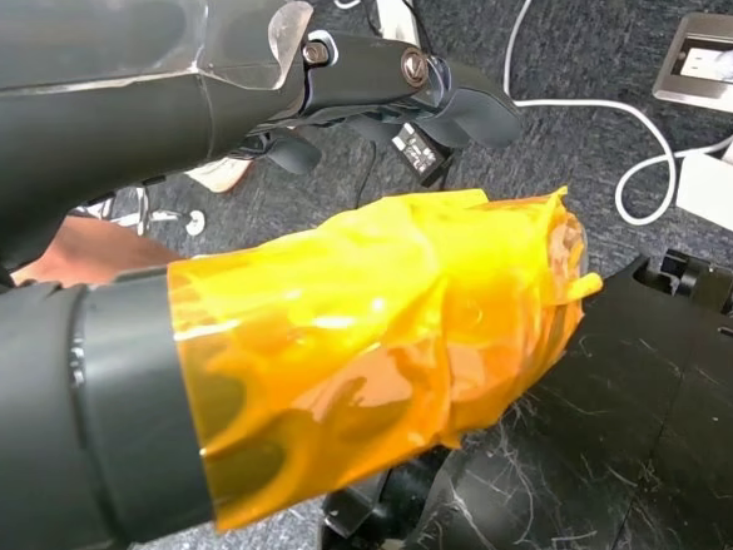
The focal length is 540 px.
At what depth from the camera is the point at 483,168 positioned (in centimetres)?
77.9

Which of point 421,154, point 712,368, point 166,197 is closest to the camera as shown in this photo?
point 712,368

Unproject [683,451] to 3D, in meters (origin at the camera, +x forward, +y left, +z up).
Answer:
(0.151, -0.091, -0.051)

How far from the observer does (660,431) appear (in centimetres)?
15.7

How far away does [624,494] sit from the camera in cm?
14.0

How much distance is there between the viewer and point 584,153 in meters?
0.71

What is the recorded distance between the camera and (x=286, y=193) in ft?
3.16

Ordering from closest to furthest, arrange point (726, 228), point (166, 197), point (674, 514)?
point (674, 514), point (726, 228), point (166, 197)

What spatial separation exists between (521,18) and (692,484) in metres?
0.80

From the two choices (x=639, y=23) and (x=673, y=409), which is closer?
(x=673, y=409)

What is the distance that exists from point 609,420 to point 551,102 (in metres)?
0.67

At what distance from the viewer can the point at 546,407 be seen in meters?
0.16

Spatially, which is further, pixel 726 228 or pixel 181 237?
pixel 181 237

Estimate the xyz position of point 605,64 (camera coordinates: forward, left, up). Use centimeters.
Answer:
(71.2, -32.2, 28.3)

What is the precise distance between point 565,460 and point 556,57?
2.400ft

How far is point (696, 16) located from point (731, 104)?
0.13m

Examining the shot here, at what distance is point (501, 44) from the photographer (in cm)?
79.9

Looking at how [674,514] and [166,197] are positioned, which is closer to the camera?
[674,514]

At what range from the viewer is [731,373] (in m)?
0.19

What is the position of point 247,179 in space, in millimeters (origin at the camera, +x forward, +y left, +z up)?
(1019, 223, 179)

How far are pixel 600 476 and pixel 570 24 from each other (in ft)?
2.51

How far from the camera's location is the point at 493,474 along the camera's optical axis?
0.490ft

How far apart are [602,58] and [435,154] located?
26.0 cm
